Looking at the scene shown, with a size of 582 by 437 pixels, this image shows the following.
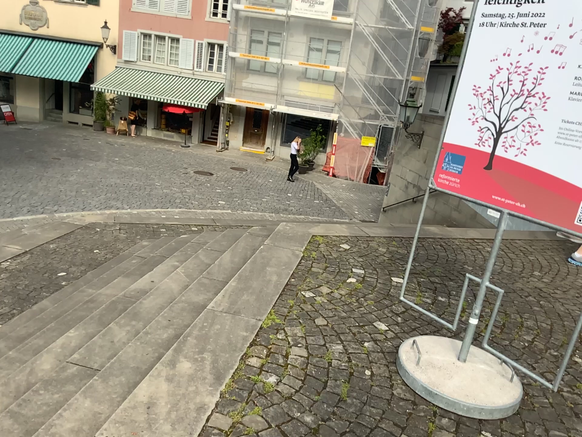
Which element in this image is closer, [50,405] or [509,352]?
[50,405]

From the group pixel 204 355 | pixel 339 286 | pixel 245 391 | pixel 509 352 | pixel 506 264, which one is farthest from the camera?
pixel 506 264

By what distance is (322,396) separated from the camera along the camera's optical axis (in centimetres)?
228

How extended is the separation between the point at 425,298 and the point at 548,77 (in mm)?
1841

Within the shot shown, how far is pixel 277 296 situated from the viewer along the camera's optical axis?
3.18 meters

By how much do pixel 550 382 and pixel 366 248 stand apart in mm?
1971

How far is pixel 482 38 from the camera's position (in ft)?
7.93

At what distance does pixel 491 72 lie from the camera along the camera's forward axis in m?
2.38

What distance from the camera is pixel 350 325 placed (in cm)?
298

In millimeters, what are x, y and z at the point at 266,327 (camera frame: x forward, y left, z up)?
(2771, 117, -623)

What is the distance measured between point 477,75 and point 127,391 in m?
2.30

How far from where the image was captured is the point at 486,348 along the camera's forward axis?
278 cm

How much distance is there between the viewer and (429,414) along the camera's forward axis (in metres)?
2.32

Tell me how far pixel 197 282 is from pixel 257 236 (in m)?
1.15

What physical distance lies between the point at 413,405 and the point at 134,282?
283 cm

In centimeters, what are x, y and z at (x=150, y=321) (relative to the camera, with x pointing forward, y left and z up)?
(318, 89, -67)

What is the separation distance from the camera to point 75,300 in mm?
4207

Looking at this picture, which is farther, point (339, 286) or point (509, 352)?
point (339, 286)

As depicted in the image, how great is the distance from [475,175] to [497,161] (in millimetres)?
129

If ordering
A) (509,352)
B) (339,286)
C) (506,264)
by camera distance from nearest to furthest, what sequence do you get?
(509,352) < (339,286) < (506,264)

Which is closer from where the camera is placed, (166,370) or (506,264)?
(166,370)

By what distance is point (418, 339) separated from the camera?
2.73 meters

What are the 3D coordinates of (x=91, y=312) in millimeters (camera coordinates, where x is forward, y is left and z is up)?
(3734, 1508, -717)
